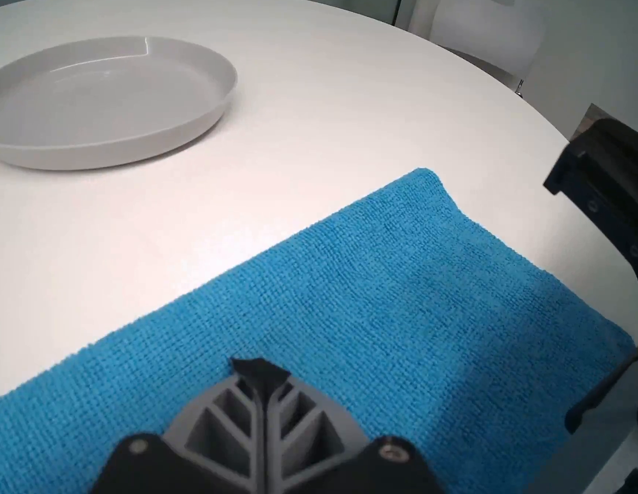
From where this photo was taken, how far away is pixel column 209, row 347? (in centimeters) approximately 11.3 cm
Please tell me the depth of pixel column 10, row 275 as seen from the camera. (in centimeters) approximately 12.2 cm
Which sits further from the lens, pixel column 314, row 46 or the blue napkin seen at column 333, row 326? pixel column 314, row 46
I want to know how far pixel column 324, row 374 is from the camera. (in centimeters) approximately 11.7 cm
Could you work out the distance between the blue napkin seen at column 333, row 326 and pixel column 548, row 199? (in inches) approximately 7.9 in
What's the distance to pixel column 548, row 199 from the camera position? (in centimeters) approximately 24.7 cm
